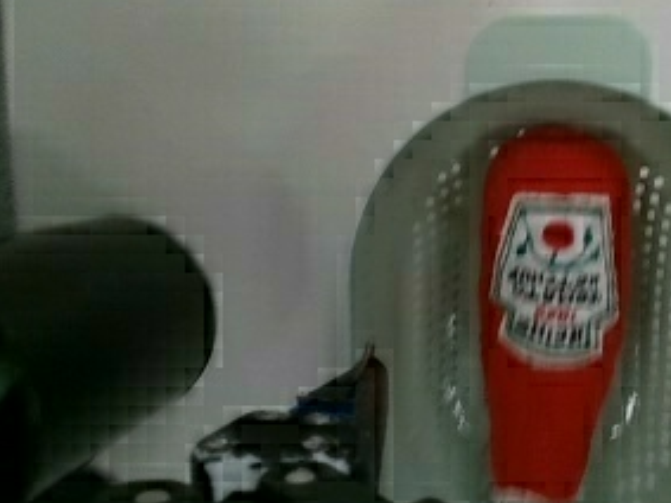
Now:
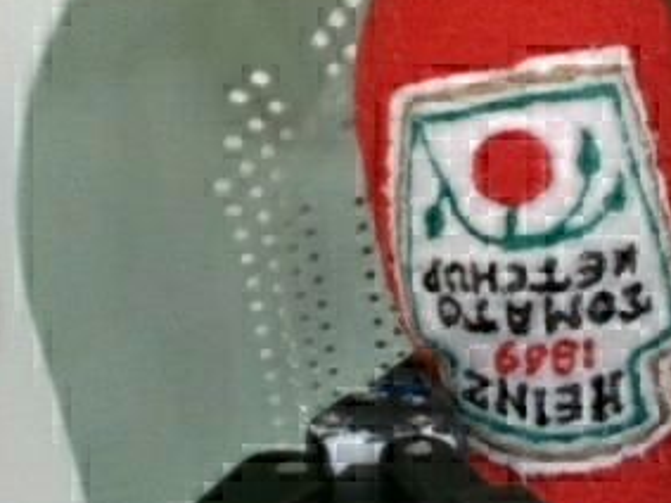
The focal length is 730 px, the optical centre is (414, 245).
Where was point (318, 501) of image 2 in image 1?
on the gripper
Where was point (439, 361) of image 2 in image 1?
moved
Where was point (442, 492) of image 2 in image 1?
on the gripper
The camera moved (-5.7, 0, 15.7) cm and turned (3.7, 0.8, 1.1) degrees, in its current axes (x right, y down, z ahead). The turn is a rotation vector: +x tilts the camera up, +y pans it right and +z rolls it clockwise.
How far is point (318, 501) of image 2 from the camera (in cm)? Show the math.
Match in image 1: it moves with the camera, so can't triangulate
Estimated depth ≈ 10.0 cm
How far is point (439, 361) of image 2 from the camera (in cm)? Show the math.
Match in image 1: it moved, so can't triangulate
Estimated depth ≈ 14.7 cm
